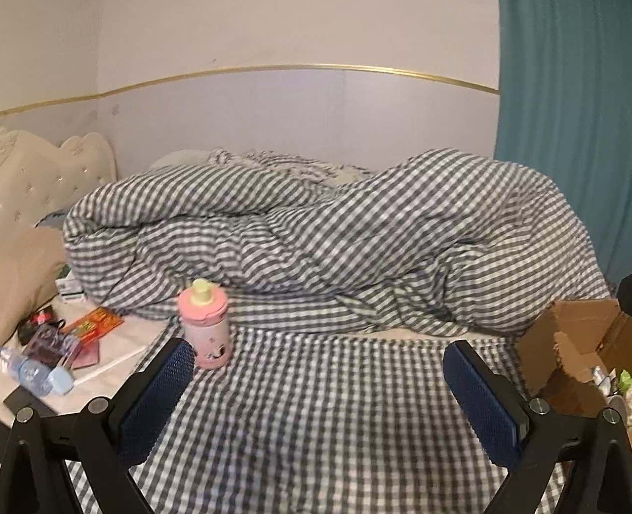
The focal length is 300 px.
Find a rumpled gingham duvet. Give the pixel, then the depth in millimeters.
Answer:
(330, 237), 503 millimeters

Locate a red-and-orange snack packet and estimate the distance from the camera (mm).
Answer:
(95, 324), 545 mm

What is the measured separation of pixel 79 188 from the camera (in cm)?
110.9

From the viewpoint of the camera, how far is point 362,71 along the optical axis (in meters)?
1.12

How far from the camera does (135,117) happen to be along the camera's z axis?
4.156ft

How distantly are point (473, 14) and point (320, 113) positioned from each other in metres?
0.89

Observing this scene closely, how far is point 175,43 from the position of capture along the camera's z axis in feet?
3.57

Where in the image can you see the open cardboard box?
(591, 356)

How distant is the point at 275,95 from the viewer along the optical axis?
1196mm

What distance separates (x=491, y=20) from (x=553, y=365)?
1.44 metres

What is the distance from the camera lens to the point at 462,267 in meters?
0.51

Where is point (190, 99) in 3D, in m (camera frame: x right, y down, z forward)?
(-0.595, -0.744, 1.220)

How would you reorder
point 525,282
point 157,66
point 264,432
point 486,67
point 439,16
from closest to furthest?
point 264,432 → point 525,282 → point 439,16 → point 486,67 → point 157,66

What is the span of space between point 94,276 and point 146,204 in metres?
0.19

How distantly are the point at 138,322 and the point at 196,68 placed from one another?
46.75 inches

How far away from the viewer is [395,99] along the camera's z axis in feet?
3.79

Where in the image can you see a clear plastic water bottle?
[31, 371]

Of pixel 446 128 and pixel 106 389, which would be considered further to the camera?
pixel 446 128

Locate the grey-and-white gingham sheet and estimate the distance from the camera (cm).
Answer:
[330,435], 38.2 cm

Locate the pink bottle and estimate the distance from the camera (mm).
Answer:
[205,326], 446 mm

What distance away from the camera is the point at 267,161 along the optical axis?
3.238ft

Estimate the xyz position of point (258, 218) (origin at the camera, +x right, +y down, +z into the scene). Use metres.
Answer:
(-0.118, -0.080, 0.618)

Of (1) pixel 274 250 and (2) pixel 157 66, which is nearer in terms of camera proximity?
(1) pixel 274 250
